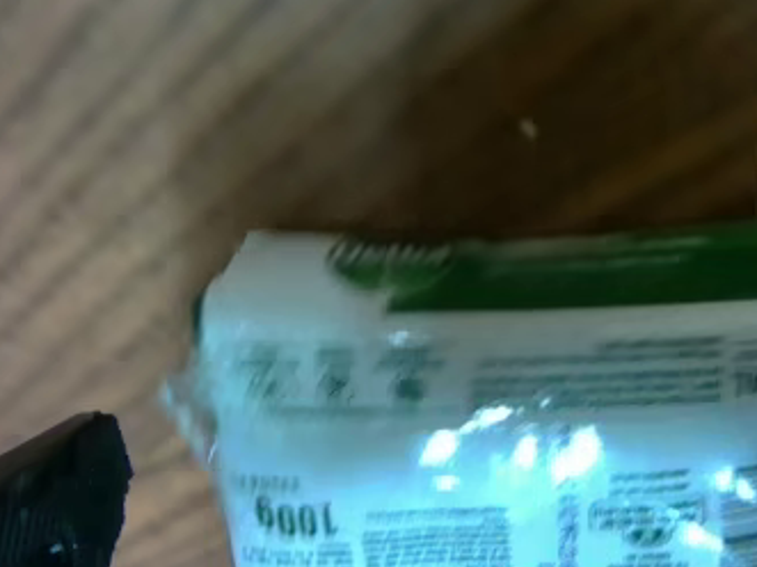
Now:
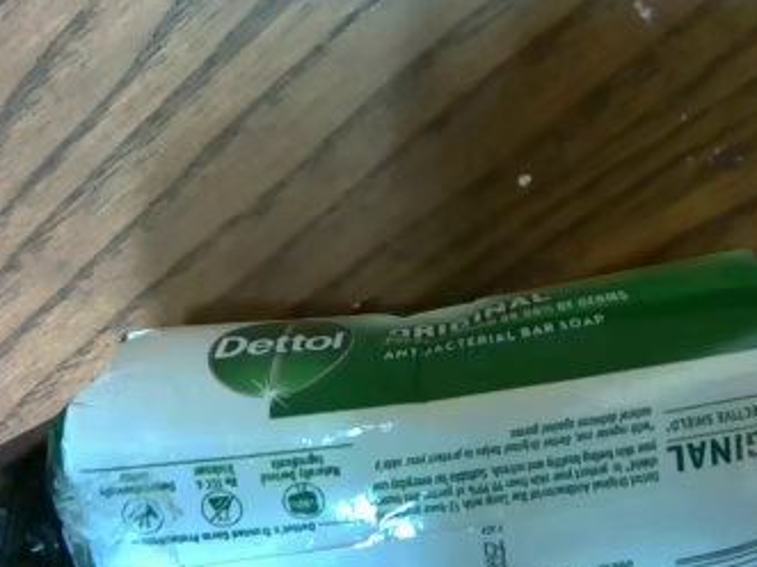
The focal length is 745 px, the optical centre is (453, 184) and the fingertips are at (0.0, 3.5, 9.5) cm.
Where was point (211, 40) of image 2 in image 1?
[238, 3]
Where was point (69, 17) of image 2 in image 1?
out of view
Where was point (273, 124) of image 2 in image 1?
[296, 82]
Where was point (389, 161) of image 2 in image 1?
[405, 113]
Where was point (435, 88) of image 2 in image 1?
[446, 45]
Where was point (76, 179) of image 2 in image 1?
[114, 134]
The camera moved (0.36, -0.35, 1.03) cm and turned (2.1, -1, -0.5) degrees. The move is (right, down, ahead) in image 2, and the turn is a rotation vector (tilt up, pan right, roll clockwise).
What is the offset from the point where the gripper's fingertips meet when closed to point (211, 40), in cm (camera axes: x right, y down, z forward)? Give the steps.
Match in image 1: (238, 3)
Lens distortion: small
Without the rotation = (238, 3) rotated by (-2.1, 1, 0.5) degrees = (255, 31)
Parallax in x = 255 - 211 = 44 px
Pixels from centre = 255 - 453 = -198 px
Depth = (focal length · move right - pixels from centre · move ahead) / parallax = (745 · 0.36 - (-198) · 1.03) / 44 = (268.2 - (-203.94)) / 44 = 472.14 / 44 = 10.7 cm
Right of the camera = (x - centre x) · depth / focal length = (211 - 453) · 10.7 / 745 = -3.5 cm
Down from the camera = (y - centre y) · depth / focal length = (40 - 184) · 10.7 / 745 = -2.1 cm
Offset = (right, down, depth) - fingertips = (-3.5, -2.1, 10.7) - (0.0, 3.5, 9.5) = (-3.5, -5.6, 1.2) cm
Between the fingers? no
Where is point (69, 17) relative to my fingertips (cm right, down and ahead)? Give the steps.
Match in image 1: out of view, so can't triangulate
Depth ≈ 10.7 cm
Right of the camera = (x - centre x) · depth / focal length = (69 - 453) · 10.7 / 745 = -5.5 cm
Down from the camera = (y - centre y) · depth / focal length = (17 - 184) · 10.7 / 745 = -2.4 cm
Offset = (right, down, depth) - fingertips = (-5.5, -2.4, 10.7) - (0.0, 3.5, 9.5) = (-5.5, -5.9, 1.2) cm
Between the fingers? no
